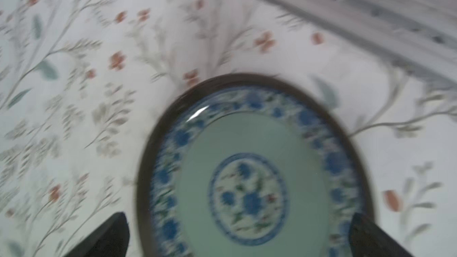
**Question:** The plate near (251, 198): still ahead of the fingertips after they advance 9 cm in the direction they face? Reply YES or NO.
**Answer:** NO.

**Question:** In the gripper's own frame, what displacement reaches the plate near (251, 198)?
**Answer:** 0.7 cm right / 3.6 cm down / 4.6 cm forward.

